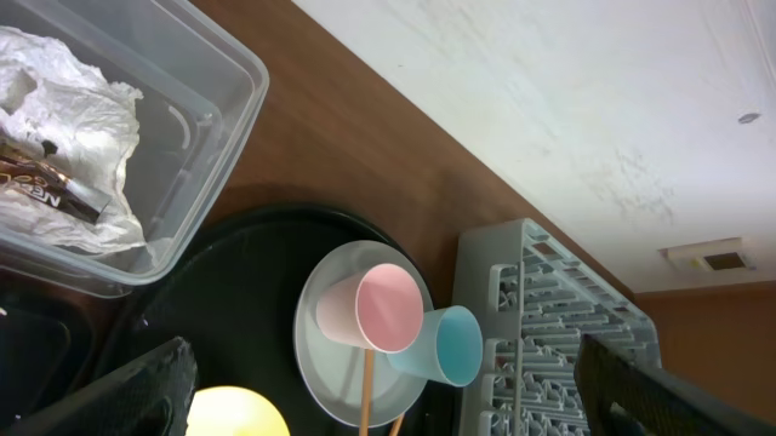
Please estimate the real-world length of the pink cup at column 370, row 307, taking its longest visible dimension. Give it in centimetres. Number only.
10.4
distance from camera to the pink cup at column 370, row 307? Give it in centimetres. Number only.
34.3
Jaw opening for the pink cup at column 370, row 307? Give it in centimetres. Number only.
6.6
